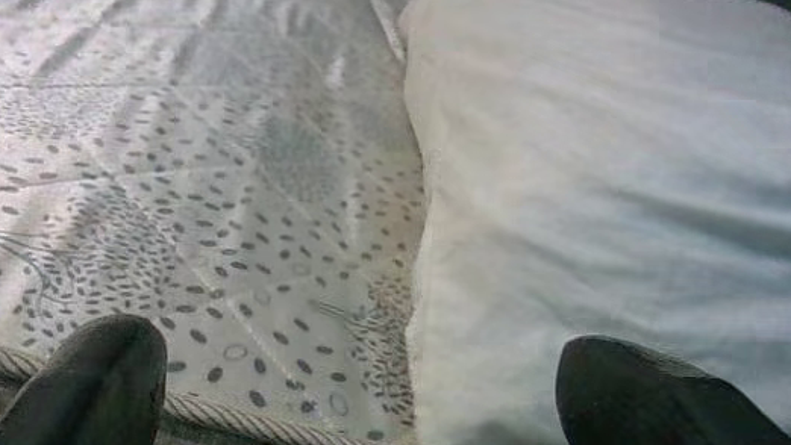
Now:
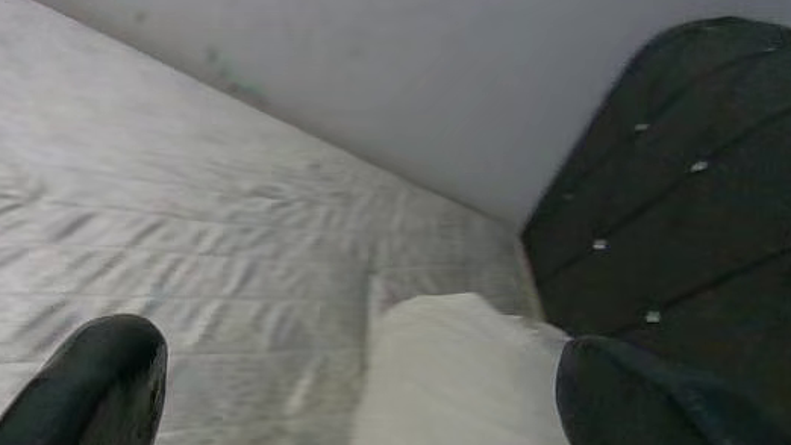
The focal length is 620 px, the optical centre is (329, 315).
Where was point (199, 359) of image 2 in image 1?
[215, 34]
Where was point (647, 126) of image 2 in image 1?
out of view
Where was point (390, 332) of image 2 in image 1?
out of view
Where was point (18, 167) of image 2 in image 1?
out of view
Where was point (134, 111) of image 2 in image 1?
out of view
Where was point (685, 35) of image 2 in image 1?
out of view
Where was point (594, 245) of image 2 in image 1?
out of view
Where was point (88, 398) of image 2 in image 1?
on the gripper
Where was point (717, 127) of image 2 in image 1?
out of view
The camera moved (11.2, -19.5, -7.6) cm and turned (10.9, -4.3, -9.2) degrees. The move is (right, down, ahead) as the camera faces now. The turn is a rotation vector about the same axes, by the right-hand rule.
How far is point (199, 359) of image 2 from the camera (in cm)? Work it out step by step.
Same point in image 1: (215, 34)
Lens distortion: small
Without the rotation = (215, 34) rotated by (-10.9, 4.3, 9.2) degrees = (302, 158)
Parallax in y = 158 - 359 = -201 px
Pixels from centre = 158 - 315 = -157 px
Depth = (focal length × move down - pixels from centre × move ahead) / parallax = (620 × (-19.5) - (-157) × (-7.6)) / (-201) = (-12090 - 1193.2) / (-201) = -13283.2 / (-201) = 66.1 cm
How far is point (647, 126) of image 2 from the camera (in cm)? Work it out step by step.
Same point in image 1: out of view, so can't triangulate
Estimated depth ≈ 104.0 cm
